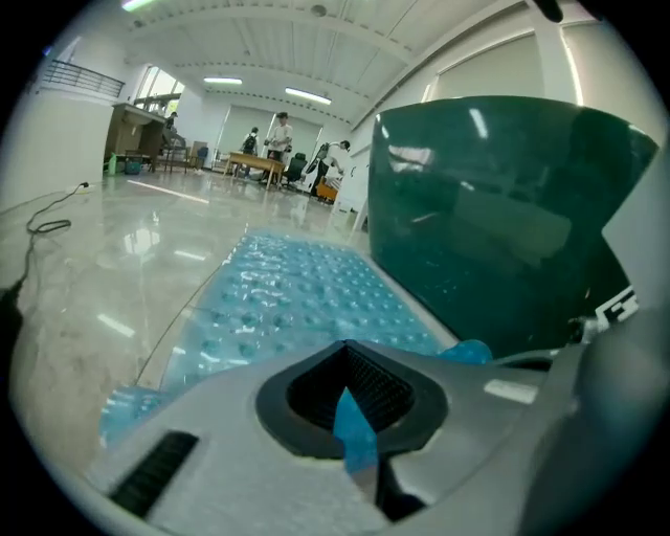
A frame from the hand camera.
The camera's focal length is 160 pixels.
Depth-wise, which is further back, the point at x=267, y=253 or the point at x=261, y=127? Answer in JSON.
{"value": "point at x=261, y=127"}
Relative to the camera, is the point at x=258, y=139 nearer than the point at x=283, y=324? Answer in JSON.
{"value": false}
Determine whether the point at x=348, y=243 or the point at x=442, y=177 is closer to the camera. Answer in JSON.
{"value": "point at x=442, y=177"}
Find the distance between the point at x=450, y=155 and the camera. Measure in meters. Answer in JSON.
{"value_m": 0.285}
